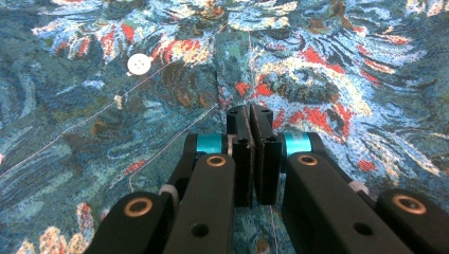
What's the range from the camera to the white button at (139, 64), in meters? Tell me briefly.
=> Looking through the camera, the white button at (139, 64) is about 0.131 m away.
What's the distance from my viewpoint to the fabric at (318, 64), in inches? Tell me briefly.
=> The range from the camera to the fabric at (318, 64) is 5.0 in.
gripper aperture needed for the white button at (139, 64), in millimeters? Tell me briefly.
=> Width-wise, the white button at (139, 64) comes in at 14 mm.
